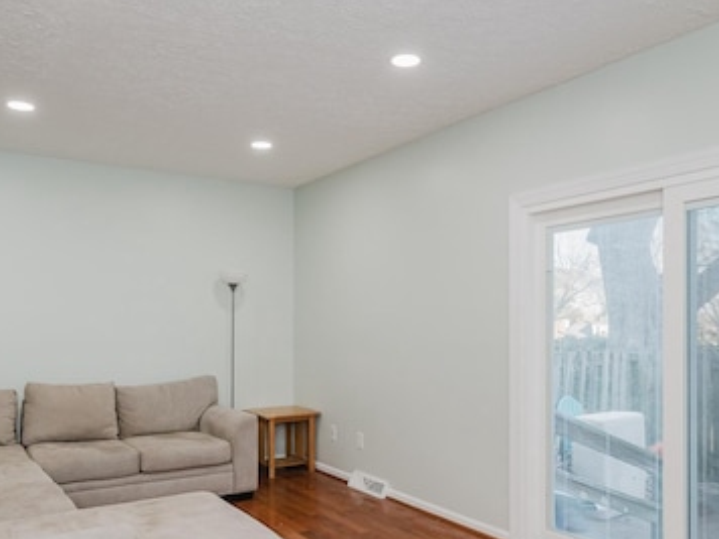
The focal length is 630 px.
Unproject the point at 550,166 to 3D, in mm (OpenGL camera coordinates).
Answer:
(1061, 561, -3627)

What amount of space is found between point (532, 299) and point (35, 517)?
2783 mm

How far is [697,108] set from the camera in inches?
117

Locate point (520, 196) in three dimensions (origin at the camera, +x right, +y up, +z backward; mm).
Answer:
(933, 411, -3772)

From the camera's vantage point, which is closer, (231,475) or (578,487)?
(578,487)

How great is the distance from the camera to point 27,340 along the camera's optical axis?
4778mm

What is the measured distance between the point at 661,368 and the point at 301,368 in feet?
11.3

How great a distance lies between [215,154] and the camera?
4933 mm

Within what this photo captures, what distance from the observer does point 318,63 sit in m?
3.29

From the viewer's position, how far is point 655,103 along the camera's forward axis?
3135 millimetres

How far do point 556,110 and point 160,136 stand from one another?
2.60 metres

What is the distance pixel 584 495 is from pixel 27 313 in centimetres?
414

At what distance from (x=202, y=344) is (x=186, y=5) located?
339 cm

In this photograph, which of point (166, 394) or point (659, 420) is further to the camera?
point (166, 394)

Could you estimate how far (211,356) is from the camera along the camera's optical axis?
18.2 feet

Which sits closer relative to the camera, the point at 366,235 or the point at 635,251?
the point at 635,251

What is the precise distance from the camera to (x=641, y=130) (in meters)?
3.19

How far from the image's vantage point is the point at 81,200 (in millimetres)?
5098

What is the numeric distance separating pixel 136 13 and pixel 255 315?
3.42m

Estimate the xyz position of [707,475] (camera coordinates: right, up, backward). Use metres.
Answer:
(1.59, -0.95, -2.84)

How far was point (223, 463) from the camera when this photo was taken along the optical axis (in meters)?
4.55
